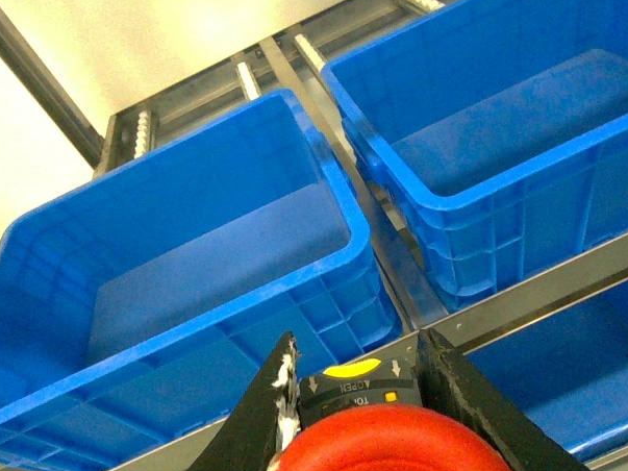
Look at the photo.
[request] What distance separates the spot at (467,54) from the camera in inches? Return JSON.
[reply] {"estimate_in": 22.7}
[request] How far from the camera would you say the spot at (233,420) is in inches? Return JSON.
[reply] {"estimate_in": 2.7}
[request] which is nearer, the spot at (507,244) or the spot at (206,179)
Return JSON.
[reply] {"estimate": "spot at (507,244)"}
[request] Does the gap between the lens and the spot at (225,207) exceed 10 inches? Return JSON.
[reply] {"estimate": true}
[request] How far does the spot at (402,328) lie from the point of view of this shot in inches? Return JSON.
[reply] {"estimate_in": 16.6}
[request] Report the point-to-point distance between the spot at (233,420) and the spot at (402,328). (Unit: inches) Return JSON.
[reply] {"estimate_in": 14.7}
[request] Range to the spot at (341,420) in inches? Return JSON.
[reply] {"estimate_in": 2.6}
